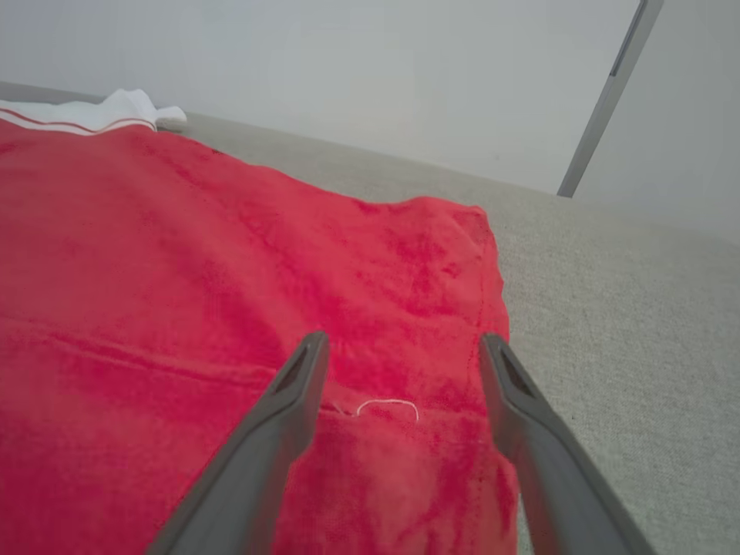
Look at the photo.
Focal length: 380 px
How far away does the spot at pixel [637, 363] sit from the point where this was shot?
A. 12.9 inches B. 4.2 inches C. 7.3 inches
Answer: C
How far away does the spot at pixel [483, 190] sit from the point where this was shot?
A. 12.6 inches B. 18.8 inches
Answer: A
How far away does the spot at pixel [280, 80] sit from the point where this was shot?
A. 38.8 inches B. 22.0 inches
Answer: B
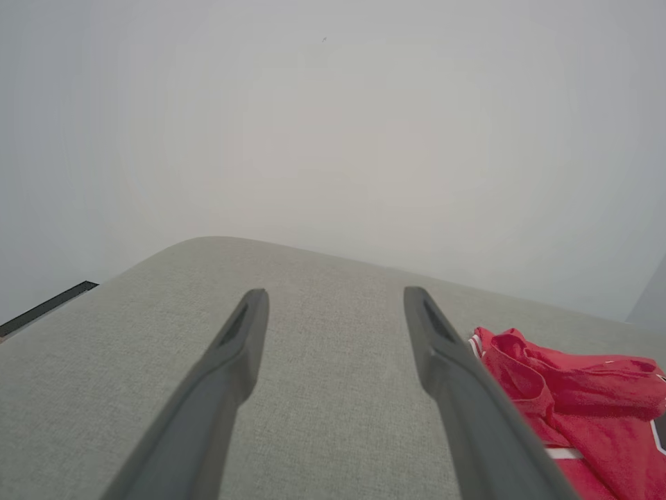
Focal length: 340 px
How far away does the spot at pixel [166, 269] sit from the point where this was shot?
A. 18.3 inches B. 38.9 inches
Answer: A
How far away does the spot at pixel [193, 103] sit from the point where this was shot?
A. 26.7 inches B. 167.7 inches C. 91.0 inches D. 49.3 inches
Answer: A
How far away does the spot at pixel [44, 192] sit from the point where this was shot?
A. 16.4 inches B. 4.5 inches C. 31.4 inches D. 8.5 inches
Answer: C
